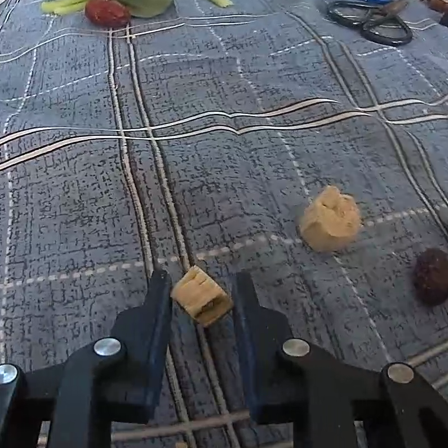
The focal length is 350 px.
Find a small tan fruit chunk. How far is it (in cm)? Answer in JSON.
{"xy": [201, 302], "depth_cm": 10.6}
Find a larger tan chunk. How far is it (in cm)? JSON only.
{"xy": [331, 219], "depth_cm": 14.1}
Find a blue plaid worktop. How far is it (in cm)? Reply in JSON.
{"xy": [93, 171], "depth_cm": 17.4}
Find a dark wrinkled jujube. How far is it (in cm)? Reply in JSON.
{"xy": [435, 276], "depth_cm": 12.2}
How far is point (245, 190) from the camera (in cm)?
16.5
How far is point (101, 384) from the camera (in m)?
0.064
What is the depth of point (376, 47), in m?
0.259
